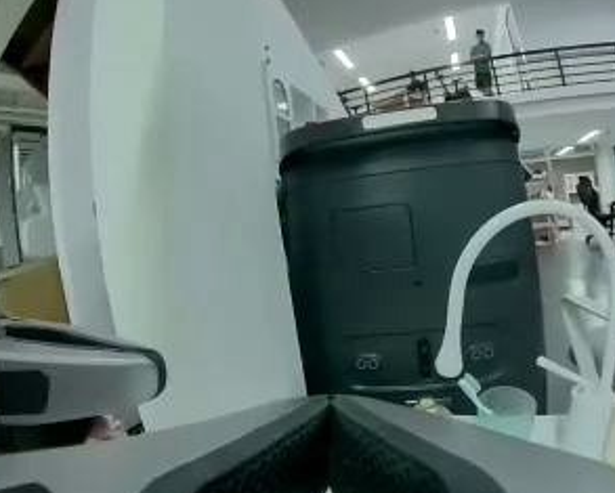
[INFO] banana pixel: no banana in this image
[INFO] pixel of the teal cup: (504, 408)
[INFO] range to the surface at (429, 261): 569 mm
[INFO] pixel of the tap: (532, 210)
